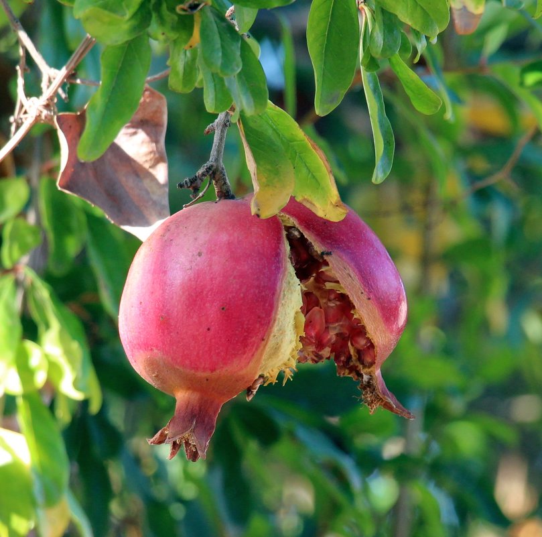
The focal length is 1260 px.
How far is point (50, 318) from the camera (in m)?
0.58
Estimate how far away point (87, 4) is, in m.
0.39
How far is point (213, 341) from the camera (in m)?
0.39
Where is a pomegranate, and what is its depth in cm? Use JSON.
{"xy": [255, 309], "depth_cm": 39.4}
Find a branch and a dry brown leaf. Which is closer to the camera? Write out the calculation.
Branch: pixel (213, 163), depth: about 42.4 cm
Dry brown leaf: pixel (122, 167), depth: about 48.4 cm
Comparison: 42.4 < 48.4
Answer: branch
